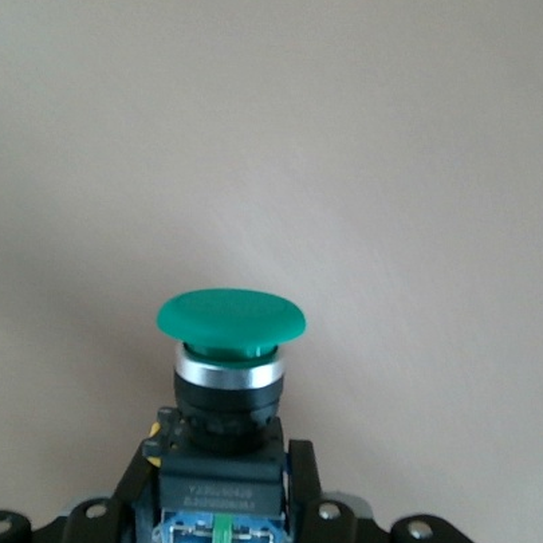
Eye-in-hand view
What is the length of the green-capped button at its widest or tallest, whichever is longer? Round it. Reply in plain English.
My estimate is 4 centimetres.
